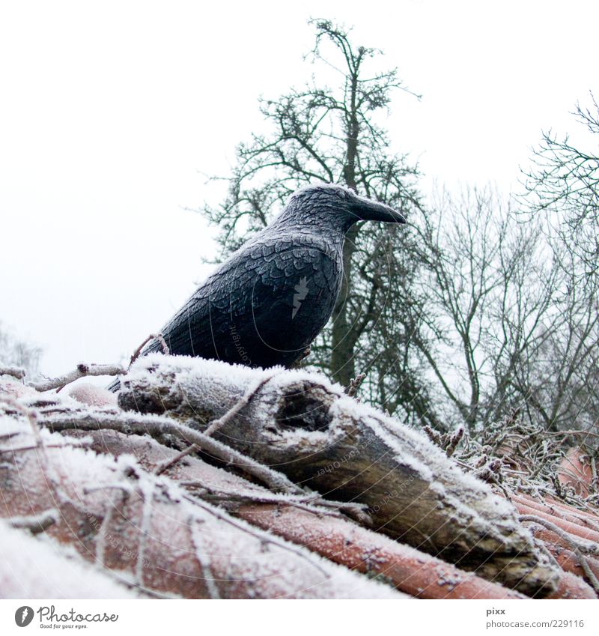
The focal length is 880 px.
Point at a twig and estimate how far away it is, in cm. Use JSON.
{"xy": [171, 431], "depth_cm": 75.1}
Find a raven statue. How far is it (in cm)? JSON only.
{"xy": [275, 283], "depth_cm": 100.2}
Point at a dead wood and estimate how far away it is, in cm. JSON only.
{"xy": [347, 460], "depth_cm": 75.8}
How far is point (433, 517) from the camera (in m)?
0.747
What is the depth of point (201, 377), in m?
0.798
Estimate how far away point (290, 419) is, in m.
0.775
